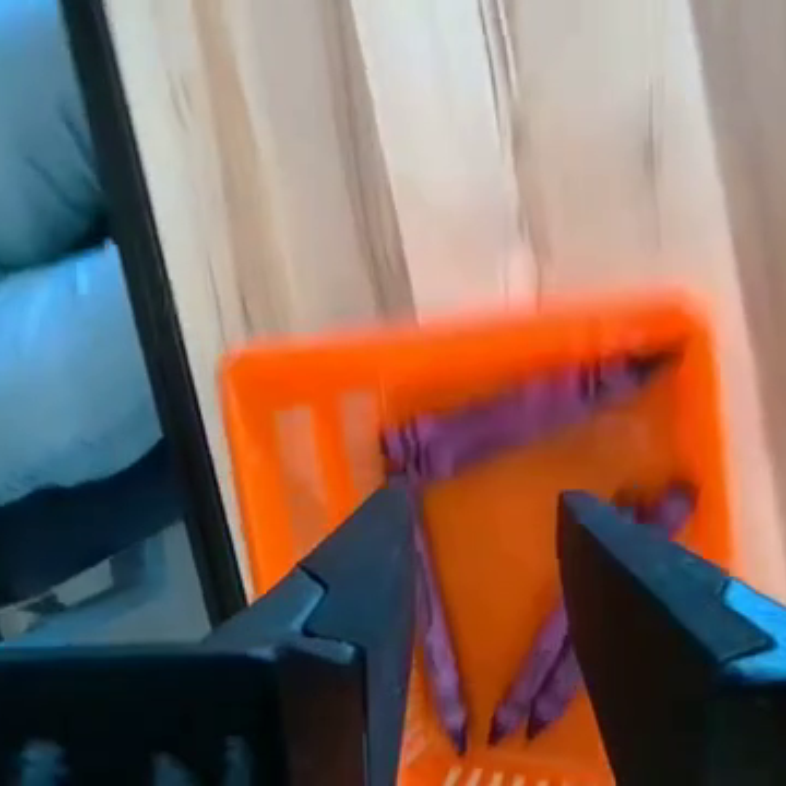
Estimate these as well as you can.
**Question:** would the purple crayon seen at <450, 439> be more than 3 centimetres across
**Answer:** nope

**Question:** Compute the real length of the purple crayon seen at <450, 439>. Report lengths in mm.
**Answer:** 75

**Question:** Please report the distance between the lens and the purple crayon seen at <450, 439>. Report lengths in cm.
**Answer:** 19.6

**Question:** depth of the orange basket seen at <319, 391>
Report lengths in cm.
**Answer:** 18.0

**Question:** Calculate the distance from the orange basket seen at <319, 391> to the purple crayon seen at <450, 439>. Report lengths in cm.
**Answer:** 3.9

